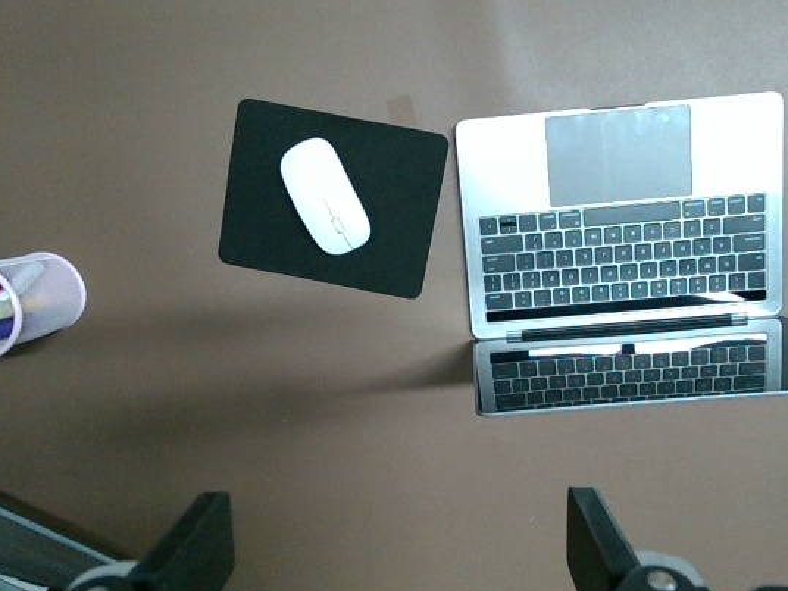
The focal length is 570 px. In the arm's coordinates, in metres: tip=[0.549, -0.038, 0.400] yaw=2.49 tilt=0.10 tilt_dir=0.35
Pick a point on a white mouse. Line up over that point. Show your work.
White mouse: pixel (331, 210)
Spot straight below the gripper: (448, 281)
Gap right in the image ≈ -0.108 m
Gap up in the image ≈ 0.072 m
Image right, in the arm's axes = (cos(yaw), sin(yaw)) = (cos(2.49), sin(2.49)) = (-0.795, 0.606)
Image up, in the arm's axes = (-sin(yaw), cos(yaw)) = (-0.606, -0.795)
Move = gap right * image right + gap up * image up = -0.108 * (-0.795, 0.606) + 0.072 * (-0.606, -0.795) = (0.042, -0.123) m
Goal = tip + move = (0.549, -0.038) + (0.042, -0.123) = (0.591, -0.161) m
Length of the move = sqrt(0.042^2 + (-0.123)^2) = 0.130 m
Lined up before moving (within 0.02 m)? 0.130 >= 0.02, so no
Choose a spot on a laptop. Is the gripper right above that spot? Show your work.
Laptop: pixel (625, 225)
Spot straight below the gripper: (448, 281)
Gap right in the image ≈ 0.169 m
Gap up in the image ≈ 0.052 m
Image right, in the arm's axes = (cos(yaw), sin(yaw)) = (cos(2.49), sin(2.49)) = (-0.795, 0.606)
Image up, in the arm's axes = (-sin(yaw), cos(yaw)) = (-0.606, -0.795)
Move = gap right * image right + gap up * image up = 0.169 * (-0.795, 0.606) + 0.052 * (-0.606, -0.795) = (-0.166, 0.061) m
Goal = tip + move = (0.549, -0.038) + (-0.166, 0.061) = (0.383, 0.023) m
Length of the move = sqrt((-0.166)^2 + 0.061^2) = 0.177 m
Lined up (within 0.02 m)? 0.177 >= 0.02, so no
